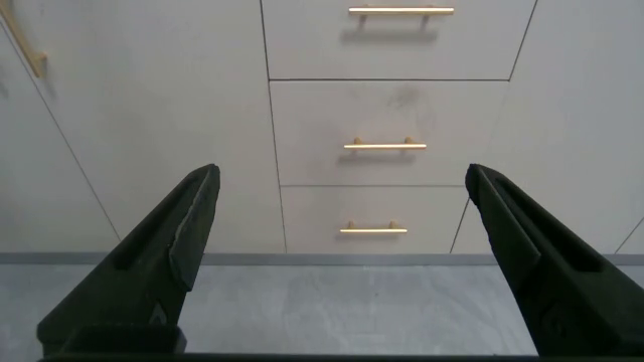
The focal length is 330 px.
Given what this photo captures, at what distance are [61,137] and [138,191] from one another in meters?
0.168

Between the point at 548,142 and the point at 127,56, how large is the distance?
2.461 feet

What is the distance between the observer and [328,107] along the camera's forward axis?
1.862 feet

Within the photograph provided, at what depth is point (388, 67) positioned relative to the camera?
1.727 ft

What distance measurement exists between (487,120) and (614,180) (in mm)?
327

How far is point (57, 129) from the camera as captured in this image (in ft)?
1.981

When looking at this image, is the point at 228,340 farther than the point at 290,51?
Yes

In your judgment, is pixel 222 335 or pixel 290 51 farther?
pixel 222 335

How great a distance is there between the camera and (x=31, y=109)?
0.580 m

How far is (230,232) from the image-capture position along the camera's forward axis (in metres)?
0.771

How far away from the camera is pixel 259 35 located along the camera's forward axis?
0.498 metres

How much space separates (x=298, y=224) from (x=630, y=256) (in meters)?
0.880

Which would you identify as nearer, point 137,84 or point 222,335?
point 137,84

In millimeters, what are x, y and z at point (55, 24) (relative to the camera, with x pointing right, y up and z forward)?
(-401, 238, 491)

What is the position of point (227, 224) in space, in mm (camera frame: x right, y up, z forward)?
(-214, -99, 754)

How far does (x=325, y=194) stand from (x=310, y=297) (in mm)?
303

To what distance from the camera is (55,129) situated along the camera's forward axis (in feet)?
1.982

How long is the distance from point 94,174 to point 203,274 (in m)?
0.372

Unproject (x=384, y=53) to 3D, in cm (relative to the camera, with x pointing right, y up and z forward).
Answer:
(10.0, 20.1, 51.2)

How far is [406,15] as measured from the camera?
1.576ft

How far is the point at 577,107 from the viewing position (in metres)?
0.564
